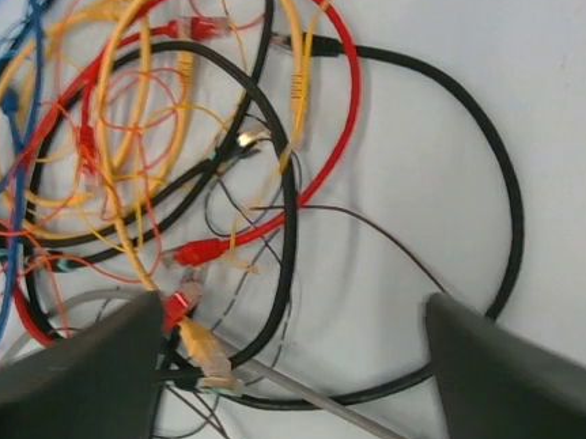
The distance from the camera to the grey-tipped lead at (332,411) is 0.271 meters.
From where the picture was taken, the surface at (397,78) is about 0.300 meters away.
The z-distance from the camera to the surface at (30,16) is 0.445 meters.
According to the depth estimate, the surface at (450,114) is 0.284 meters from the camera.
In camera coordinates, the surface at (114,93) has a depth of 0.391 meters.
